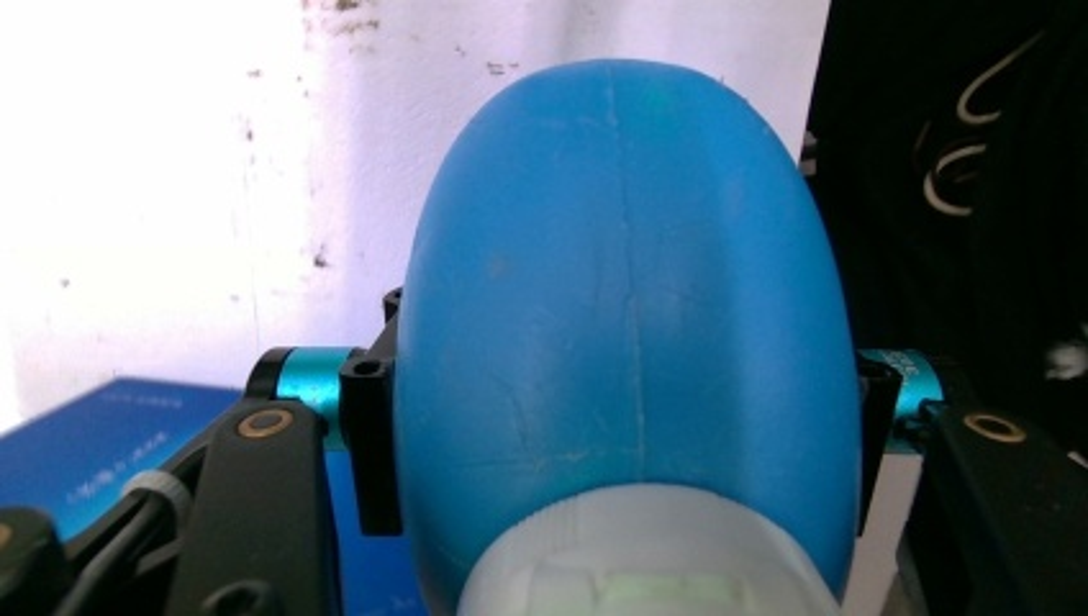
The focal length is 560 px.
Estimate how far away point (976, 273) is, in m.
0.355
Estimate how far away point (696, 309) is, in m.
0.068
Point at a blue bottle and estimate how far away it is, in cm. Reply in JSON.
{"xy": [622, 319], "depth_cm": 6.8}
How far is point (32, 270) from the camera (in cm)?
32.4
